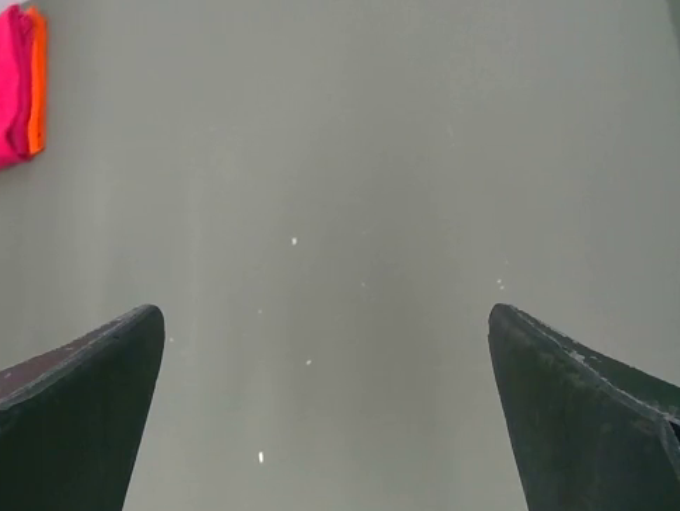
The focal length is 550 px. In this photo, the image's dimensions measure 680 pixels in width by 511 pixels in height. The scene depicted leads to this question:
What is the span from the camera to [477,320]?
41.8cm

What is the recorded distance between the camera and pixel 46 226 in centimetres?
62.8

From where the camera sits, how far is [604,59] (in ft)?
1.364

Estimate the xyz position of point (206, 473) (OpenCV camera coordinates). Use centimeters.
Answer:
(-11.7, 19.1, 48.5)

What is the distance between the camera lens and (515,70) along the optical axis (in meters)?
0.442

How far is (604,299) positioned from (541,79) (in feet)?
0.587

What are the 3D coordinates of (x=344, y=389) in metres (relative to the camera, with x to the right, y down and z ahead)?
(0.003, 0.109, 0.449)

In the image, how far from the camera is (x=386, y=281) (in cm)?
45.2

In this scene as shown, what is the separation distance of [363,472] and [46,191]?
48.6cm

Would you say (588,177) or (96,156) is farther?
(96,156)

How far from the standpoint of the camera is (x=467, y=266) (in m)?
0.428

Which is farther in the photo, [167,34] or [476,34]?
[167,34]

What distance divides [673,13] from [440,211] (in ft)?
0.742

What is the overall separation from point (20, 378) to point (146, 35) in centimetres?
62.3

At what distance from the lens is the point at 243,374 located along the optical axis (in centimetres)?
48.8

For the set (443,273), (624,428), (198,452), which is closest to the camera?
(624,428)

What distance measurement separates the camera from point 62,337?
1.920ft

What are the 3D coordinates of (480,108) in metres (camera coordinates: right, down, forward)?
(0.115, -0.120, 0.447)

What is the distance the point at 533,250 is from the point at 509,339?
29.7 cm

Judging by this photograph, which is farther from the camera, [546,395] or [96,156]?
[96,156]

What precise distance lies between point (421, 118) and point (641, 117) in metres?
0.167

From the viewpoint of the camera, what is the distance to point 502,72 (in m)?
0.446

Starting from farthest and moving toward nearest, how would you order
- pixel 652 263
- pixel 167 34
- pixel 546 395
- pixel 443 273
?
pixel 167 34, pixel 443 273, pixel 652 263, pixel 546 395
